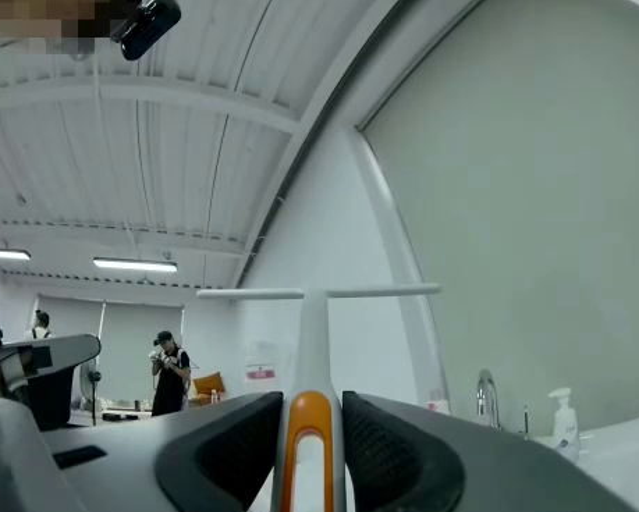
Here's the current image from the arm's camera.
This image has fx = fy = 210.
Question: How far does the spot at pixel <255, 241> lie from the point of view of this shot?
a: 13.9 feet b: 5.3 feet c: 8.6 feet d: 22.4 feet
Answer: c

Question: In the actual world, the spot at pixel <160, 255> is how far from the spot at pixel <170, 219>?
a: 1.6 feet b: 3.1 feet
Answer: b

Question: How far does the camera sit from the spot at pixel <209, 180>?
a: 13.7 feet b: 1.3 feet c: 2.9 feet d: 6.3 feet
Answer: d

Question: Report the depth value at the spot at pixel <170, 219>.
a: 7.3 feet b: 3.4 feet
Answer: a

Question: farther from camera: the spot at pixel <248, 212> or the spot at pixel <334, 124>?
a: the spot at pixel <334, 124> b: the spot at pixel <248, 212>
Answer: b

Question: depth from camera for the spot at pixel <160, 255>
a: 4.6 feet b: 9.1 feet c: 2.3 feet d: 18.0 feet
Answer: b

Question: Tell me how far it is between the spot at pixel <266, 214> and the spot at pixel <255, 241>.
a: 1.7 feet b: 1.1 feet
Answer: a

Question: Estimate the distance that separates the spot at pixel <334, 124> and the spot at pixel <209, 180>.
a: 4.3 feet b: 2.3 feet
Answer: a

